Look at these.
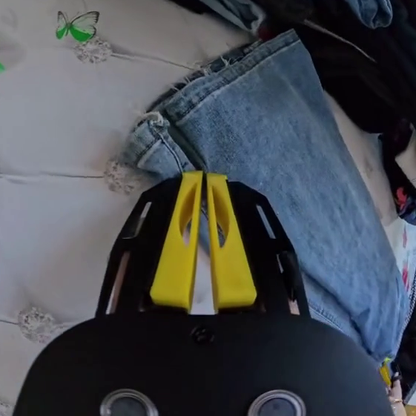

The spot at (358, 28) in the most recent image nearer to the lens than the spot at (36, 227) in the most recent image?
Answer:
No
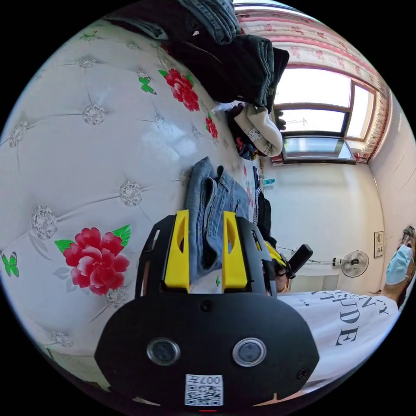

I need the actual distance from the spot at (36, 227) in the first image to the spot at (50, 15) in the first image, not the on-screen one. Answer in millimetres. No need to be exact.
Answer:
206 millimetres
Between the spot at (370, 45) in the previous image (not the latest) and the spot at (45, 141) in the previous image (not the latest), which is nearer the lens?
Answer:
The spot at (45, 141) in the previous image (not the latest)
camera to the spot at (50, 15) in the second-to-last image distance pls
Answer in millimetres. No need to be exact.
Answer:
111 millimetres
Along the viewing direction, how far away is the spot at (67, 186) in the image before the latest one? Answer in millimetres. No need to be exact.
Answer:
137 millimetres
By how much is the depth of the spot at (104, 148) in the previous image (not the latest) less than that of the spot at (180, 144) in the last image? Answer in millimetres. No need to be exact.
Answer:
83 millimetres
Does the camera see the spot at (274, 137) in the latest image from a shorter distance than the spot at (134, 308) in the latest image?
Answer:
No
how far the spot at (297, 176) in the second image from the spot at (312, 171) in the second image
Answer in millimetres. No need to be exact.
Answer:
328 millimetres
